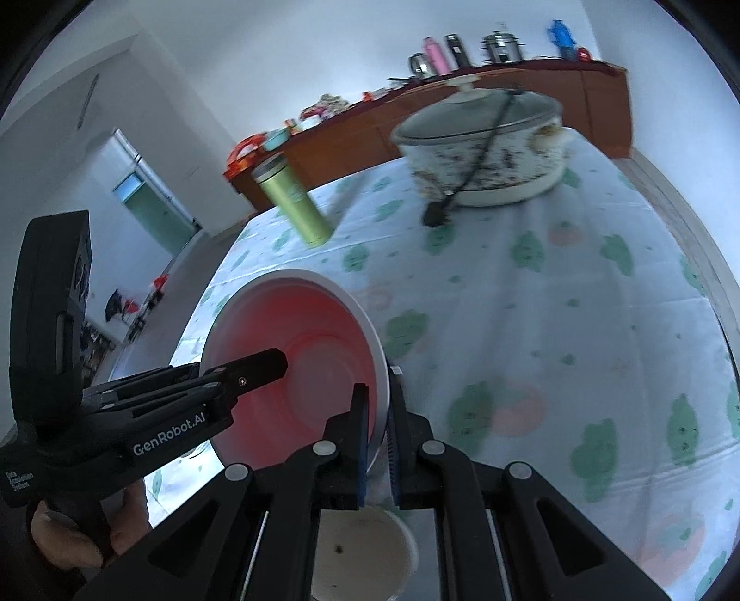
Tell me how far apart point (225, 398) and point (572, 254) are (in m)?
0.36

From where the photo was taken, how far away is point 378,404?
10.8 centimetres

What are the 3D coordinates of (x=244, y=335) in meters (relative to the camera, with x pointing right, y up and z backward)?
(-0.077, -0.010, -0.158)

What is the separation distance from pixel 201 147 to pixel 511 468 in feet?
12.47

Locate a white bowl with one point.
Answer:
(360, 550)

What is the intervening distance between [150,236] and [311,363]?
645.7 centimetres

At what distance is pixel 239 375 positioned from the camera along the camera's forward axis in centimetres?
13.5

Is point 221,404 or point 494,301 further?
point 494,301

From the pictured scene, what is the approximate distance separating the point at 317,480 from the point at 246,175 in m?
2.96

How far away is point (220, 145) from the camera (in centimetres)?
246.4

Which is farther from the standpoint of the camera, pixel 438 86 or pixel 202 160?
pixel 202 160

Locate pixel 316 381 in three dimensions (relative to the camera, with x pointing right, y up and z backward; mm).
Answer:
(-34, -38, -167)

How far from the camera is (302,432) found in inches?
6.38

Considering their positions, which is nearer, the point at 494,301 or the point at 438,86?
the point at 494,301

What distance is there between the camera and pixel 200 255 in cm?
391.2

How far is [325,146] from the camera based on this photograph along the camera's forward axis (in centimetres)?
203.4

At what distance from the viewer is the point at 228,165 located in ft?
7.35

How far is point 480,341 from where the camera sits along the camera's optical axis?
0.880ft
